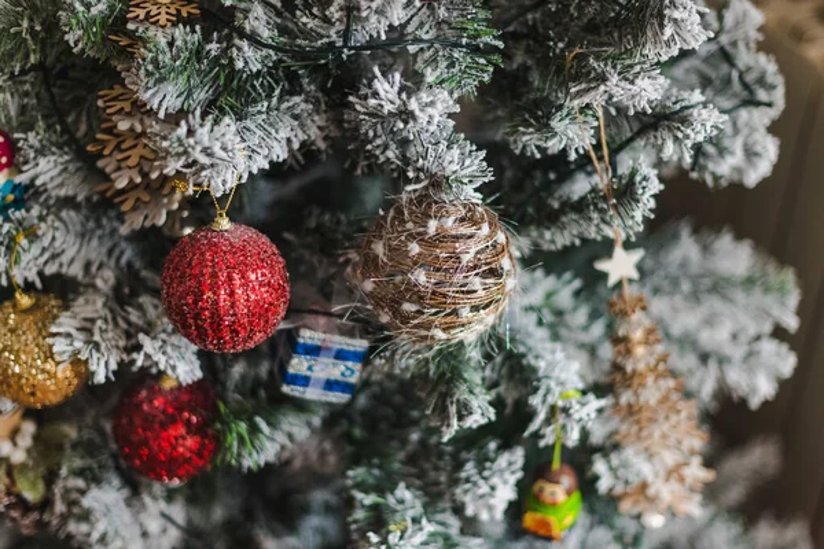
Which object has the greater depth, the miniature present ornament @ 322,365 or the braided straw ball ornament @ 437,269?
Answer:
It's the miniature present ornament.
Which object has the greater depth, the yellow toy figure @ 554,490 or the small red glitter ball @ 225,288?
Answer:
It's the yellow toy figure.
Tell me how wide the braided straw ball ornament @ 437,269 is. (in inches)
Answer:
Just about 2.7 in.
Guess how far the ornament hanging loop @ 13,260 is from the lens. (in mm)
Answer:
506 mm from the camera.
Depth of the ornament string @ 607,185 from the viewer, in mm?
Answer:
Approximately 508 mm.
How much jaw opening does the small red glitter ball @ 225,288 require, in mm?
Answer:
57 mm wide.
